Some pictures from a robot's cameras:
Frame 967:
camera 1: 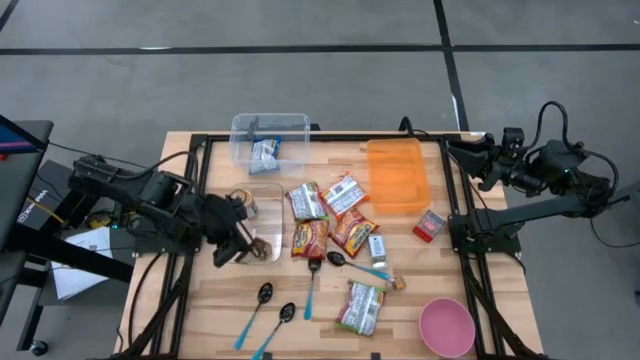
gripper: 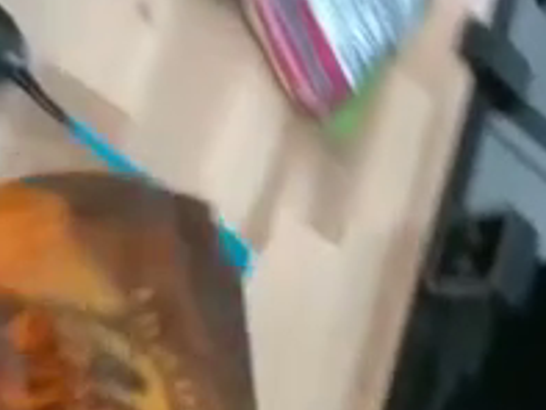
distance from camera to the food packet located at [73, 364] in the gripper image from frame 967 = 12.6 cm
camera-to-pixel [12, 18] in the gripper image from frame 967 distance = 36.1 cm
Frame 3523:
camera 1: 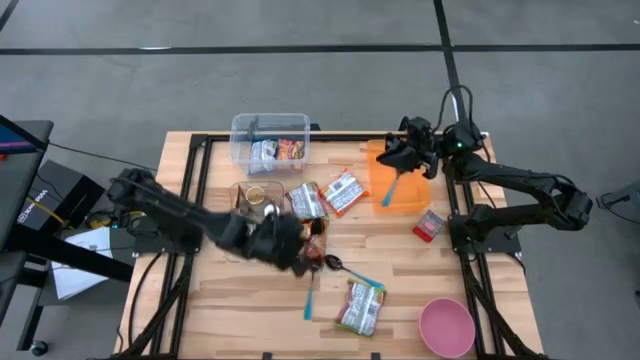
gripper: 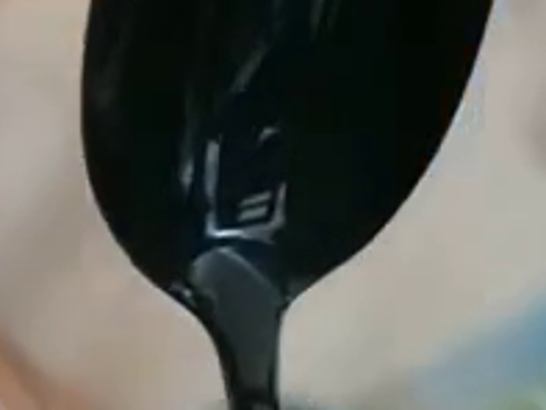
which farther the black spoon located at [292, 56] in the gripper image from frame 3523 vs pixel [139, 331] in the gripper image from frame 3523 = Pixel [139, 331] in the gripper image from frame 3523
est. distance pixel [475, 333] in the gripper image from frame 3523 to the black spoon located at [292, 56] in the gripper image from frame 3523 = 26.5 cm
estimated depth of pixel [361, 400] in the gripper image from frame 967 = 45.9 cm
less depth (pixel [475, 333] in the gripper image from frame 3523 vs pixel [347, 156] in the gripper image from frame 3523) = Pixel [347, 156] in the gripper image from frame 3523
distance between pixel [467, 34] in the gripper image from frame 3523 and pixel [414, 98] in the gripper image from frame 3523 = 0.9 cm
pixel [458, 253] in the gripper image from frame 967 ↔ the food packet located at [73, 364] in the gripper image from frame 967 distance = 37.8 cm
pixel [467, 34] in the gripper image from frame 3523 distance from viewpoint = 10.8 cm
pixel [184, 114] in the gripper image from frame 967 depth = 42.3 cm
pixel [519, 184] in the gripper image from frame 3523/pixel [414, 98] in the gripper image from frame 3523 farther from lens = Pixel [519, 184] in the gripper image from frame 3523
